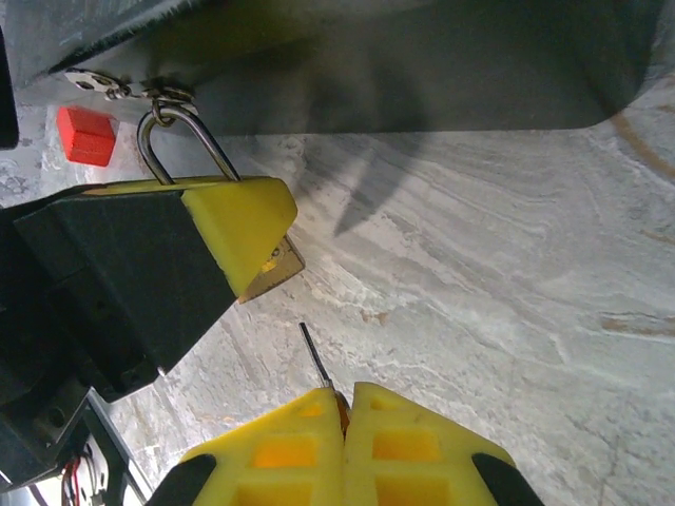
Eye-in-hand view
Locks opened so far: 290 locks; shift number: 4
The key at (315, 358) is how far from the camera? Use cm. Round it.

16

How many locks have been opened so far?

290 locks

Roughly how far is the key at (315, 358) from the spot at pixel (420, 45) in the actual scene? Use cm. Round it.

12

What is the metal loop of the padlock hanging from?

It is hanging from the metal latch on the side of the dark container.

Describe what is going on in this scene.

Two robot grippers with yellow fingers are working over a pale, streaked surface. One is around a padlock attached to a dark container, while the other holds a thin metal object that looks like a key. A small red block sits nearby.

Please tell me the depth of the spot at pixel (514, 192) as seen from the camera. Use cm. Round it.

11

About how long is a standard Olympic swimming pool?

A standard Olympic swimming pool is 50 metres long.

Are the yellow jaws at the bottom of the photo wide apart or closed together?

Closed together

